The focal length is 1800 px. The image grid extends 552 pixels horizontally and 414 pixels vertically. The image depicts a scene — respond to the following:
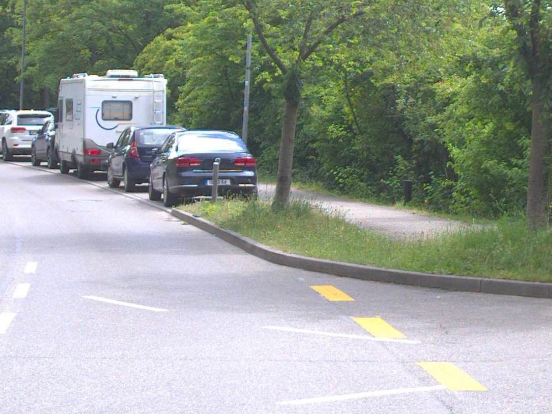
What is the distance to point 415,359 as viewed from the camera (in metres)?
12.8

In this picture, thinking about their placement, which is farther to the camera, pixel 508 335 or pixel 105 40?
pixel 105 40

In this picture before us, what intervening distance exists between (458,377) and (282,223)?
14.1 m

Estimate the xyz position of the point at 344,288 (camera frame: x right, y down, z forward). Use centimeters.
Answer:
(69, 82, 1824)

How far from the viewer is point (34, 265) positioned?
2046 centimetres

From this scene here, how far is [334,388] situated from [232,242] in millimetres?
13512

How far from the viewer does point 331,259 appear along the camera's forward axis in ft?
66.4

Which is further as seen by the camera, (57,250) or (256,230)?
(256,230)

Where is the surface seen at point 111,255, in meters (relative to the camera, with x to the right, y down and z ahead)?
(-2.04, 0.60, 22.38)

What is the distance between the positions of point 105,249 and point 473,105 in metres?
9.35

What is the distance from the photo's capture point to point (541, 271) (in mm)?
17981

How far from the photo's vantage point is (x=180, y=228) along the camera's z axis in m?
28.4

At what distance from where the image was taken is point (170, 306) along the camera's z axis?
53.4 ft

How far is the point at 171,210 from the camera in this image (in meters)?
33.6

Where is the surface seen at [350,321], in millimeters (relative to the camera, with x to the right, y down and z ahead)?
(648, 981, 15519)

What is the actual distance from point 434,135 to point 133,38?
4013 centimetres

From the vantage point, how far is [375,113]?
40329mm

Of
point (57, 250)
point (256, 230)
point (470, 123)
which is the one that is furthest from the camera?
point (470, 123)

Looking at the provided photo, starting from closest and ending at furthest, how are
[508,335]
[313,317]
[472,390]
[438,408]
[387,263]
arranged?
[438,408], [472,390], [508,335], [313,317], [387,263]

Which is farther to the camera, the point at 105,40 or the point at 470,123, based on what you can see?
the point at 105,40

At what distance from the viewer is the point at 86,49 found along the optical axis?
240 feet

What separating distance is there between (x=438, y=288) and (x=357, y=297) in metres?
1.28

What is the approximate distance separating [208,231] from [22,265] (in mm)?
7118
